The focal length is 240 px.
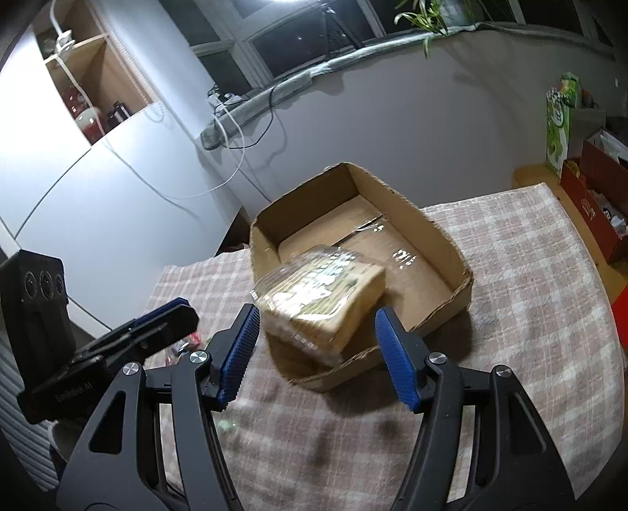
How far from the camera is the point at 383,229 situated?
0.957ft

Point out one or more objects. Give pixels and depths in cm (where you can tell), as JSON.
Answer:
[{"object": "checked tablecloth", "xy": [530, 307]}, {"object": "cardboard box", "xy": [444, 244], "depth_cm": 18.1}]

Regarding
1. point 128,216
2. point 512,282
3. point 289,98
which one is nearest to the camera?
point 512,282

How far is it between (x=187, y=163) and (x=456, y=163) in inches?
32.14

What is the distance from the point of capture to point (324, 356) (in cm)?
15.3

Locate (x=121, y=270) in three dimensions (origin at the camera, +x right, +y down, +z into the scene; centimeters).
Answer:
(-46.3, 5.4, 43.7)

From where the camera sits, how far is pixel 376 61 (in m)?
0.434

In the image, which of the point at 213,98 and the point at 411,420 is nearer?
the point at 411,420

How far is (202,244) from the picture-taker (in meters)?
0.690

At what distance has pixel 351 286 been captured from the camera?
18.8 centimetres

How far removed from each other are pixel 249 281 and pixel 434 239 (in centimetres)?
26.6

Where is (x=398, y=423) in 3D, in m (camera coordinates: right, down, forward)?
(0.067, 0.140, 0.147)

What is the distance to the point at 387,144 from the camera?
59.5 centimetres

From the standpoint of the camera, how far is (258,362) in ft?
0.826

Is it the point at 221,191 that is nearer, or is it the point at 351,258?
the point at 351,258

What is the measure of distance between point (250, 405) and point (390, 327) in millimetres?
208

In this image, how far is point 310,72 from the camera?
1.567 ft

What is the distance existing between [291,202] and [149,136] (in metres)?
0.550
